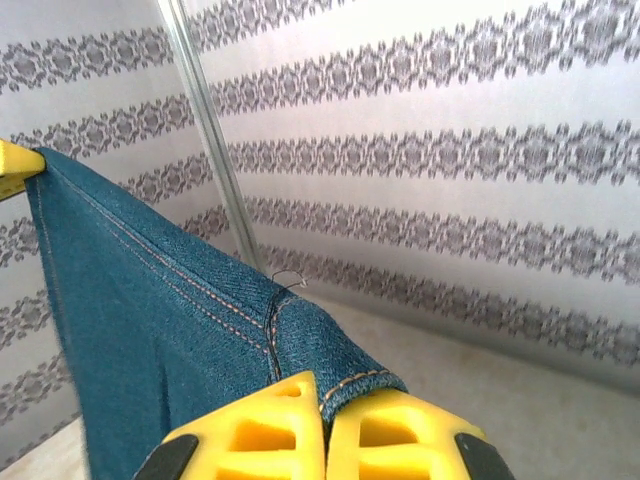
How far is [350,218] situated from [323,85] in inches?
9.87

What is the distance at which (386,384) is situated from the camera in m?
0.077

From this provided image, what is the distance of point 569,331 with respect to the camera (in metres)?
0.577

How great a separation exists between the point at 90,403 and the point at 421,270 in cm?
54.4

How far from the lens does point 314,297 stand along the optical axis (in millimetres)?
953

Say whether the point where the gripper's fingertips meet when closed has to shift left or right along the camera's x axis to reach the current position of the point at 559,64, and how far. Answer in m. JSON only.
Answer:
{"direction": "right", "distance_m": 0.272}

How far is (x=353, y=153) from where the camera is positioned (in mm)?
701

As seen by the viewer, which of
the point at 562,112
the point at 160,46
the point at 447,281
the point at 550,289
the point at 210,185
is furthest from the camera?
the point at 210,185

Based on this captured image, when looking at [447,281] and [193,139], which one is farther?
[193,139]

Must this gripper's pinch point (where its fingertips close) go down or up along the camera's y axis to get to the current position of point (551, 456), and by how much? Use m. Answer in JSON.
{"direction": "down", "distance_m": 0.233}

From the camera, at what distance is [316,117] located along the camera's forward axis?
0.721 m

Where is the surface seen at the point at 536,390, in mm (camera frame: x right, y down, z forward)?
(323, 218, 581)

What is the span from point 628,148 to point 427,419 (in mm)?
512

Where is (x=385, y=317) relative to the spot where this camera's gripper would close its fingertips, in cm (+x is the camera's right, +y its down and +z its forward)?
(13.5, 11.7, 72.8)

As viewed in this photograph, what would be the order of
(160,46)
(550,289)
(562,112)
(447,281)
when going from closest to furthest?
(562,112), (550,289), (447,281), (160,46)

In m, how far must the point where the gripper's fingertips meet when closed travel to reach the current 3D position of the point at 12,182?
0.397

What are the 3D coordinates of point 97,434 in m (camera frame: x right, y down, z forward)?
(-0.204, 0.174, 0.356)

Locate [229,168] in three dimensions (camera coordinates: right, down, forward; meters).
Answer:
(-0.222, -0.186, 0.964)

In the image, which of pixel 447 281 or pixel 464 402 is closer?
pixel 464 402

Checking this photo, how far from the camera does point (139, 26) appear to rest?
78.9 cm

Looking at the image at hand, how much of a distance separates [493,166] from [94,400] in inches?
21.49

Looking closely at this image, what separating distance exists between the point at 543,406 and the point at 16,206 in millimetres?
914

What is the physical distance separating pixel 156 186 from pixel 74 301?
0.562 m

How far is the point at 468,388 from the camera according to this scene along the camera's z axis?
0.612 m

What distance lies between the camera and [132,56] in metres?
0.788

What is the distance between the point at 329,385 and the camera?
8.0 cm

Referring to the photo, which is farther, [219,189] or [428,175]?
[219,189]
